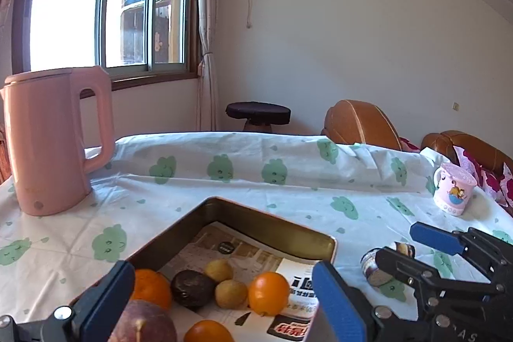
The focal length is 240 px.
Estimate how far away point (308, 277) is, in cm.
21.9
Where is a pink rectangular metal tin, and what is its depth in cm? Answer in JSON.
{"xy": [268, 227], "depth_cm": 25.4}
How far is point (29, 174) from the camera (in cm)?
26.6
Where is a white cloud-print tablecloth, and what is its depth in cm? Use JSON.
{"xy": [189, 185], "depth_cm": 37.6}
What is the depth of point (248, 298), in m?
0.19
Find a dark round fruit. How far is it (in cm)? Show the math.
Pixel: (192, 287)
Edges: (170, 284), (214, 295)
Apparent span = √((214 − 170)² + (295 − 284)²) = 45 px
True span ≈ 3.8 cm
Depth = focal length × true span ÷ apparent span = 240 × 3.8 ÷ 45 = 20.3 cm
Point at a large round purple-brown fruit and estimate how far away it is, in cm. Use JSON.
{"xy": [143, 335], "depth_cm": 11.5}
